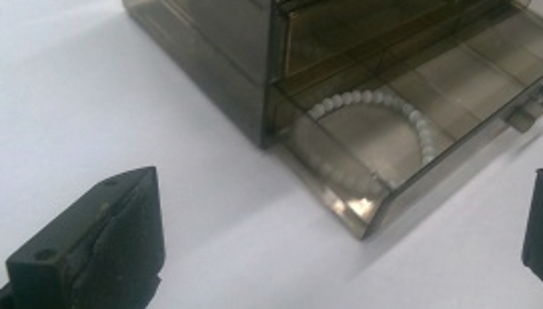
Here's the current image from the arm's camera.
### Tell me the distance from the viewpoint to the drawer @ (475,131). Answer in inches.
Estimated at 6.9 inches.

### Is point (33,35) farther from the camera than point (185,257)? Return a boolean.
True

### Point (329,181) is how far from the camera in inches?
Depth: 6.9 inches.

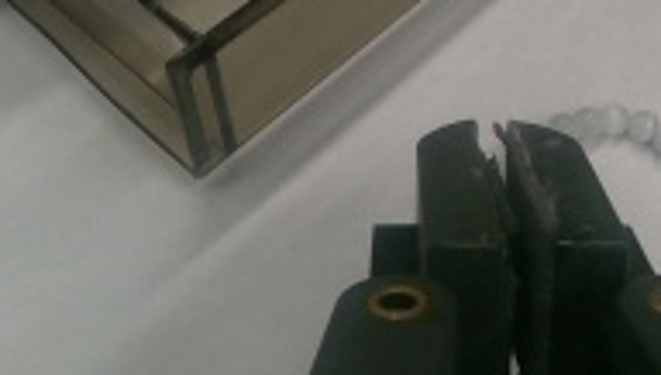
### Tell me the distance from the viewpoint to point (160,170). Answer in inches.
Estimated at 5.3 inches.

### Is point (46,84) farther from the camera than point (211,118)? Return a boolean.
True

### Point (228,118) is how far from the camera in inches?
Depth: 4.8 inches.

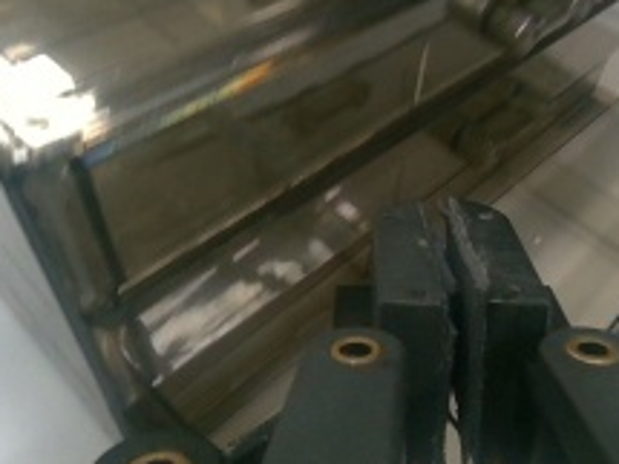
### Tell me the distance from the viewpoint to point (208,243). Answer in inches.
Estimated at 4.4 inches.

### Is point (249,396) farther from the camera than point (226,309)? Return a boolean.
True

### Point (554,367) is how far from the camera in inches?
Depth: 2.6 inches.

